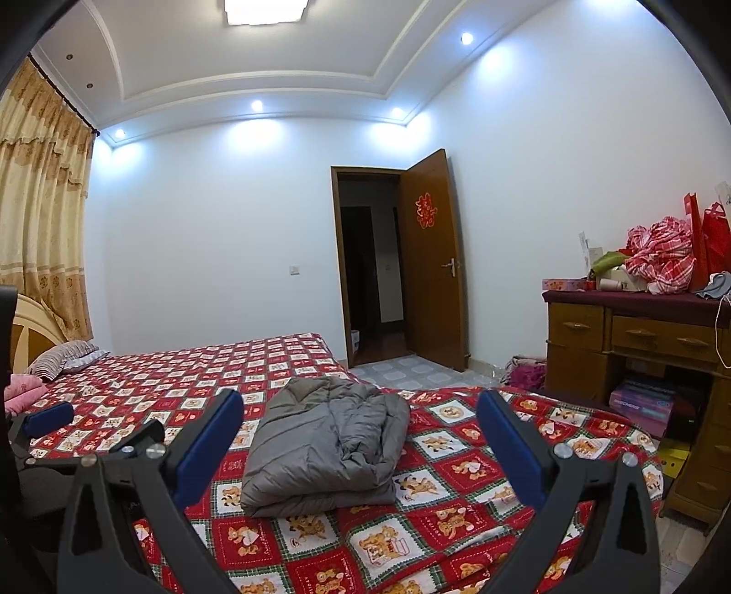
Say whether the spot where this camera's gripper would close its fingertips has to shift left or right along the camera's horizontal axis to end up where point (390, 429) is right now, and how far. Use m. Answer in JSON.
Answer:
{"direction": "right", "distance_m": 0.057}

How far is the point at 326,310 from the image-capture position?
2661 millimetres

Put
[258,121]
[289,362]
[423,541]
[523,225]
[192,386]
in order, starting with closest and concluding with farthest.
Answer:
[423,541]
[192,386]
[289,362]
[523,225]
[258,121]

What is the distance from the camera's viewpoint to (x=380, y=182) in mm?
2931

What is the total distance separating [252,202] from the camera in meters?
2.286

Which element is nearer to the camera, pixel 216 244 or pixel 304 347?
pixel 304 347

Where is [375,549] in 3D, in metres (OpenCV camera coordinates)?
(0.024, 0.326, 0.284)

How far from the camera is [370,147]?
2.610 metres

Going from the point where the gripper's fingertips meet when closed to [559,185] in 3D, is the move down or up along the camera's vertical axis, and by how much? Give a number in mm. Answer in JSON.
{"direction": "up", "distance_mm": 823}

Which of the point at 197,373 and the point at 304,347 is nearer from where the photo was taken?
the point at 197,373

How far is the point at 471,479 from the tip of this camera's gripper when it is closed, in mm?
411

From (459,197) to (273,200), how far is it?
1662 mm

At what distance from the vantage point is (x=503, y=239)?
182.8cm

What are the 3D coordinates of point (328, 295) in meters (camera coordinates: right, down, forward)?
(-0.281, -0.163, 2.657)

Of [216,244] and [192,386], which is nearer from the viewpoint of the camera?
[192,386]

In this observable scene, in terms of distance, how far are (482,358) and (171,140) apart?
357.1cm

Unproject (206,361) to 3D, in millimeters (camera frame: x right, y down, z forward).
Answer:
(-823, 267, 1352)

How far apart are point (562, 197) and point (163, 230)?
10.119ft

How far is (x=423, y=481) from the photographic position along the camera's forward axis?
1.348 feet

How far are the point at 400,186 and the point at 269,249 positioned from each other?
5.034 ft

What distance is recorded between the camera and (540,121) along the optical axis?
3.993 ft

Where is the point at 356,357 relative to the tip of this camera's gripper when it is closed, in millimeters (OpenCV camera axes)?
(-21, 474, 2999)

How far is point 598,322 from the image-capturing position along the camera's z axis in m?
0.832

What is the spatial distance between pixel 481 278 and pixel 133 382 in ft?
8.117

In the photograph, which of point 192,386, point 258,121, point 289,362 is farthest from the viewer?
point 258,121

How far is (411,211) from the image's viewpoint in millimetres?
2704

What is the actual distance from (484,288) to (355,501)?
208.9 centimetres
